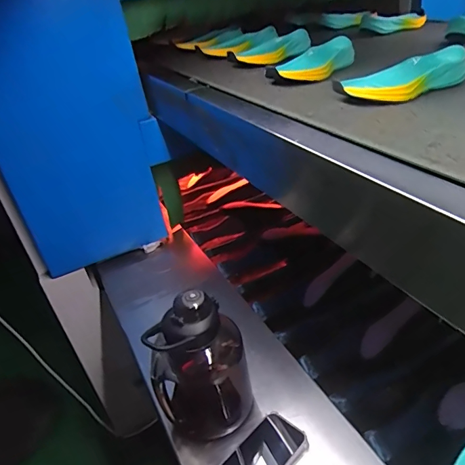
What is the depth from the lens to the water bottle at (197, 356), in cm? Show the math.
Opposite edges: (181, 292), (216, 440)
True size across the view ≈ 22.1 cm
Size in the image = √((216 − 181)² + (440 − 292)²) = 152 px
Focal length ≈ 430 px
Distance from the camera = focal length × true size / size in the image = 430 × 22.1 / 152 = 62.5 cm
